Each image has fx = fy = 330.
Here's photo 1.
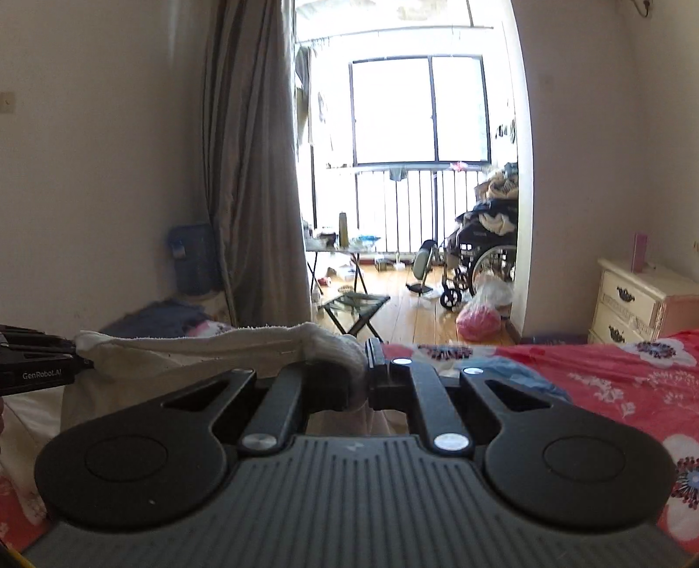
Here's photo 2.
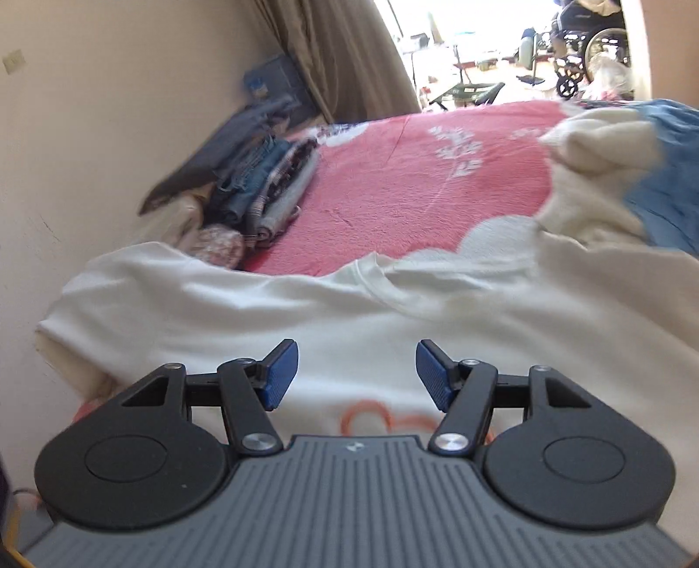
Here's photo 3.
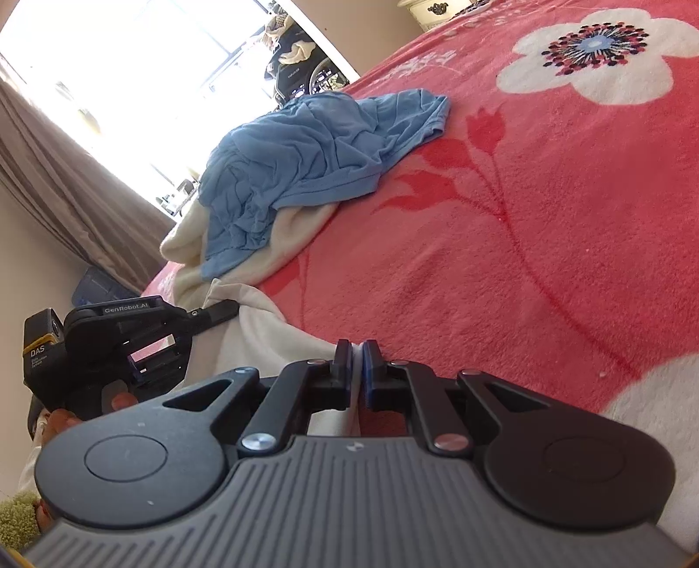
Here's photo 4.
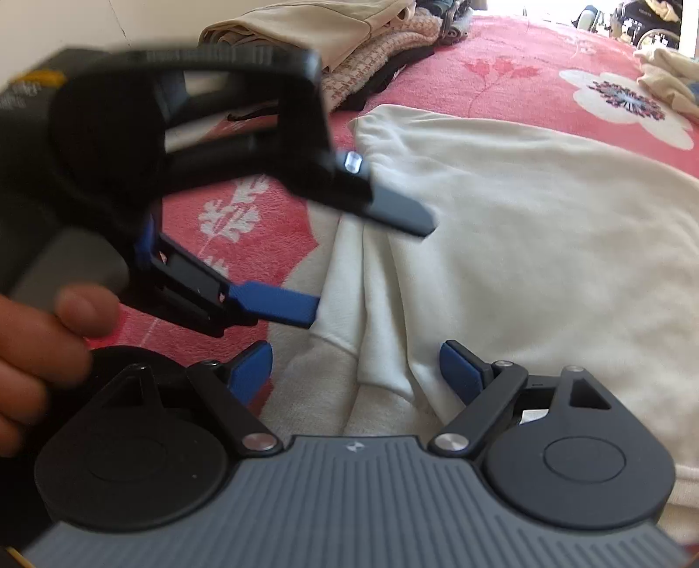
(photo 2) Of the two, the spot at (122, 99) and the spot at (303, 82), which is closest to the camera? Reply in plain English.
I'd say the spot at (122, 99).
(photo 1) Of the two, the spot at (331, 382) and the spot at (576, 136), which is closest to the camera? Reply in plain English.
Looks like the spot at (331, 382).
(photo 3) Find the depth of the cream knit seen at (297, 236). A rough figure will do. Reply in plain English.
26 cm.
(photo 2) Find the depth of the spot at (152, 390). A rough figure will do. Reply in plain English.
Depth: 7 cm.
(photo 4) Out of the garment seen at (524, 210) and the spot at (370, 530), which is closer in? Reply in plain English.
Pretty sure it's the spot at (370, 530).
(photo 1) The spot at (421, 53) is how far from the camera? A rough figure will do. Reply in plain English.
That's 276 cm.
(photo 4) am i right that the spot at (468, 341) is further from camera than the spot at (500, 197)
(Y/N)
N
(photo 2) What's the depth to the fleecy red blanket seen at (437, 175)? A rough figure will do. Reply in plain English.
Around 44 cm.
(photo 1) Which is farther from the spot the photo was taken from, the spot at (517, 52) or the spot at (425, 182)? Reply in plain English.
The spot at (425, 182), I'd say.
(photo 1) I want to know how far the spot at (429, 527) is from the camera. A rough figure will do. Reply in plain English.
Maybe 4 cm.
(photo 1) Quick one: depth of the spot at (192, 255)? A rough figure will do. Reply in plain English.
About 157 cm.
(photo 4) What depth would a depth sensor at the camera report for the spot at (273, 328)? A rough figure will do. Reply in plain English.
Close to 20 cm.
